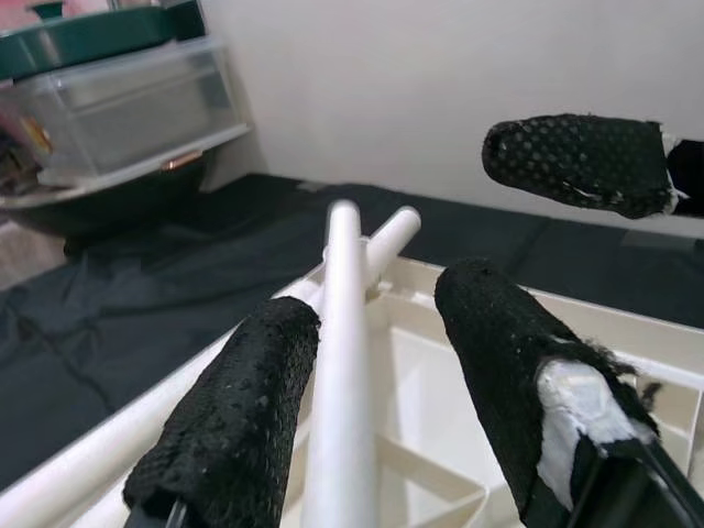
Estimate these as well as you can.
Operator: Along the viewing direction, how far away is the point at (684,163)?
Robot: 14.3 cm
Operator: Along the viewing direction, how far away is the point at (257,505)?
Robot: 6.1 cm
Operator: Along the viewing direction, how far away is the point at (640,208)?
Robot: 14.5 cm
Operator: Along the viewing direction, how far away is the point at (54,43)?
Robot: 54.6 cm
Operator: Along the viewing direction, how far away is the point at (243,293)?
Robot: 47.4 cm
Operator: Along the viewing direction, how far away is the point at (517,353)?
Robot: 6.9 cm
